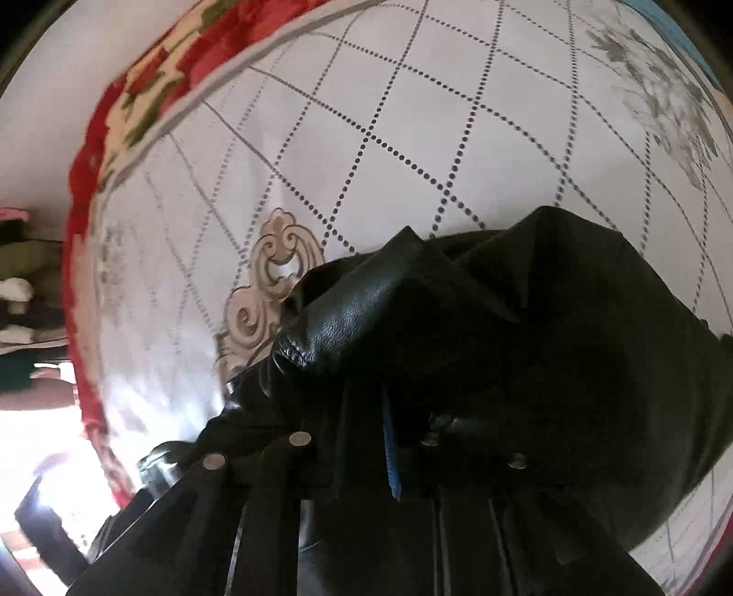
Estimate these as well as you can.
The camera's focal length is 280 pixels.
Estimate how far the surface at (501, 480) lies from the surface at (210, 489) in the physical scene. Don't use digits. Eight centimetres
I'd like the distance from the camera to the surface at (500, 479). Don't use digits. Six centimetres
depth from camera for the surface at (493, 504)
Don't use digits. Five centimetres
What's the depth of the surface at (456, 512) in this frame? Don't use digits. Five centimetres
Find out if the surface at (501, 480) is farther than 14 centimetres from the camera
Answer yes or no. No
